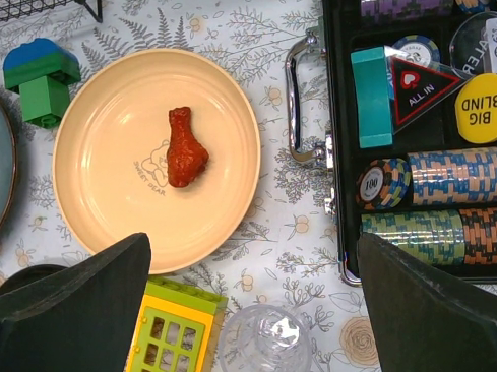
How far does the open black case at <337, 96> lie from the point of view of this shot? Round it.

31 cm

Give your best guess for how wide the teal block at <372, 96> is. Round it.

3 cm

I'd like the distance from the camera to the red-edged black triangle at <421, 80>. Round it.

31 cm

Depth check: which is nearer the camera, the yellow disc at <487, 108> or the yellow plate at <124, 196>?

the yellow disc

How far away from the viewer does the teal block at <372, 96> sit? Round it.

31 cm

